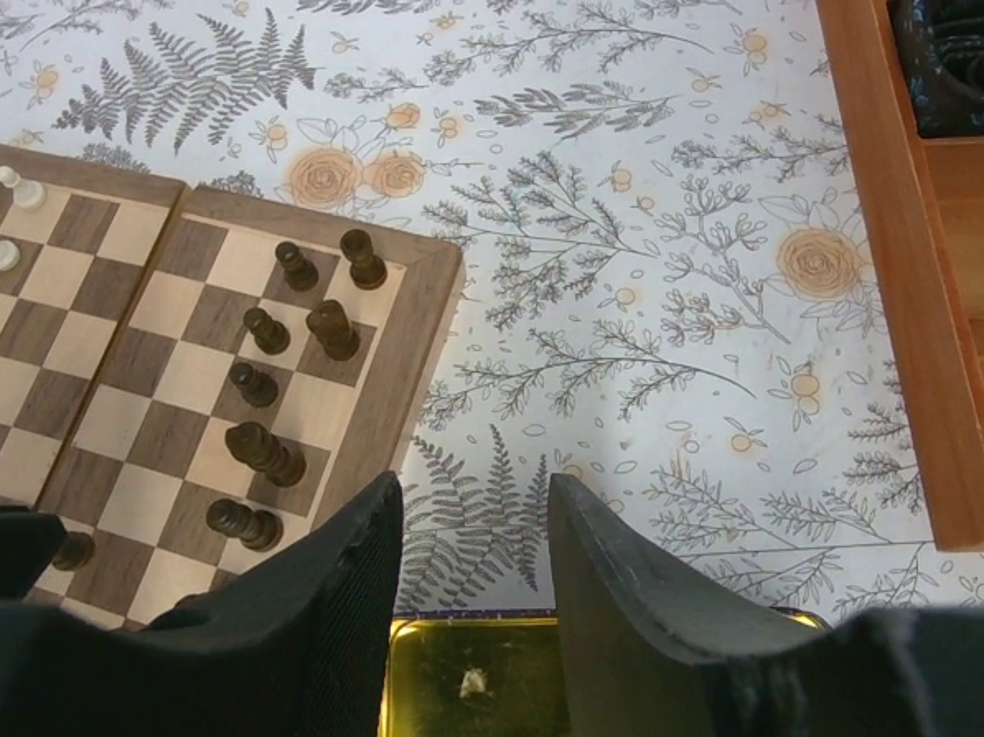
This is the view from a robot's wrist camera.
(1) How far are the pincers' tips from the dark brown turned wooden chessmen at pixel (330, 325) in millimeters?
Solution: roughly 169 millimetres
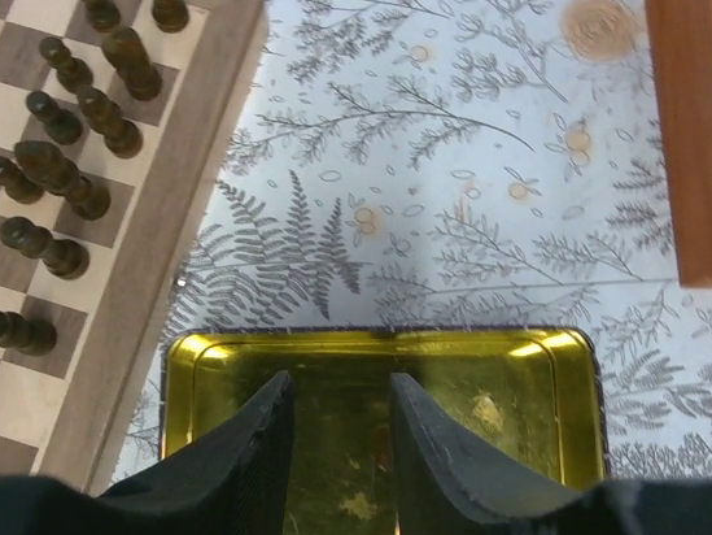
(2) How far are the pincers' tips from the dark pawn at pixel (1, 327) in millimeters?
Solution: roughly 144 millimetres
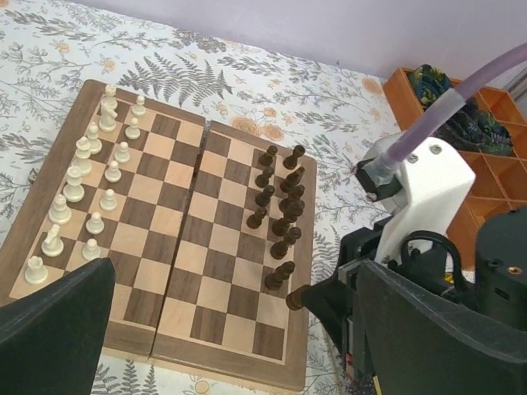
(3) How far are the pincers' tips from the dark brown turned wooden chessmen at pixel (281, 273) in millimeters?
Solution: roughly 267 millimetres
